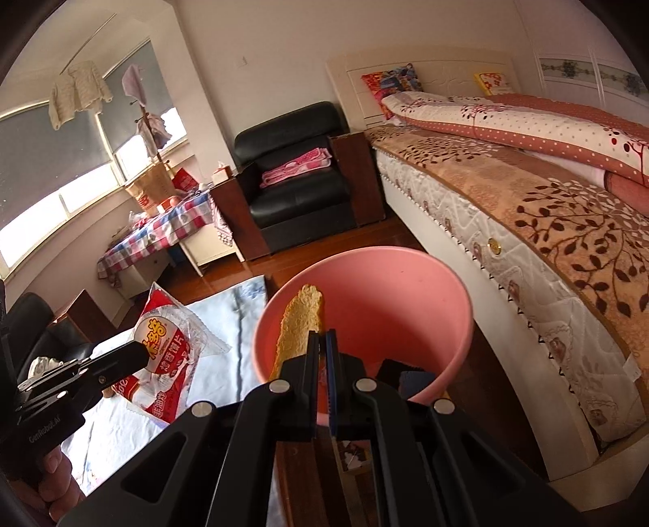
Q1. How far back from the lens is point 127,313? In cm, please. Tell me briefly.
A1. That's 165.6 centimeters.

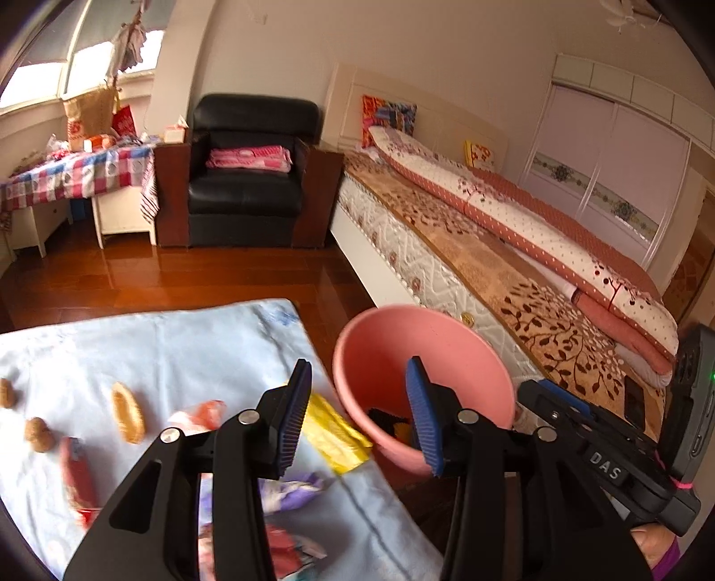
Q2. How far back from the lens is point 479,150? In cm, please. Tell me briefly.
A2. That's 195.5 centimeters.

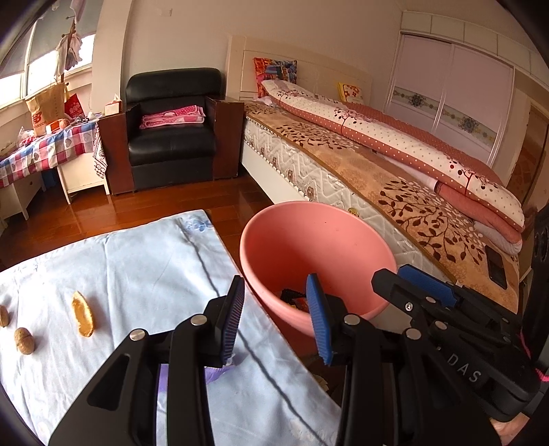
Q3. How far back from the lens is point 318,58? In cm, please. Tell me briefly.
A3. That's 157.1 centimeters.

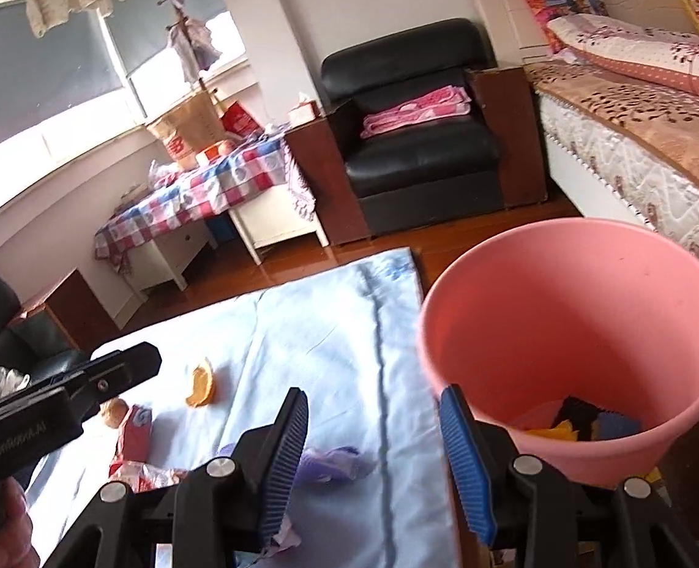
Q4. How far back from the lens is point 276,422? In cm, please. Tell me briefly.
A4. That's 9.8 centimeters.

